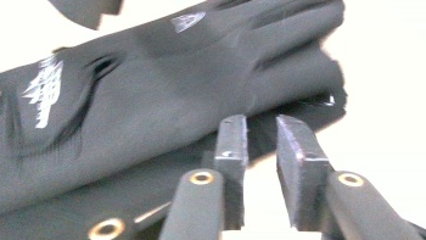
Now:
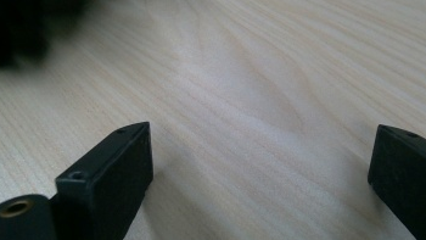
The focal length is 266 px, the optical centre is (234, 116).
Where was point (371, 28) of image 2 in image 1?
out of view
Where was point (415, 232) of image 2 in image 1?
on the gripper
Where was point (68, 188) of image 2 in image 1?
on the gripper
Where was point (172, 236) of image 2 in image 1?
out of view
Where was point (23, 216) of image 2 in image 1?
on the gripper
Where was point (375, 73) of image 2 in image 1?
out of view
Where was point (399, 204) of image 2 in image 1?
on the gripper
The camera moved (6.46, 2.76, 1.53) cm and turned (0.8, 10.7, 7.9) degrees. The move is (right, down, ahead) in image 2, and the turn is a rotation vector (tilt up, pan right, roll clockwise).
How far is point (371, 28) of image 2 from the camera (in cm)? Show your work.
Same point in image 1: out of view, so can't triangulate
Estimated depth ≈ 14.0 cm
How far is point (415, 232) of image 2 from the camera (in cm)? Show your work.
Same point in image 1: it moves with the camera, so can't triangulate
Estimated depth ≈ 7.0 cm
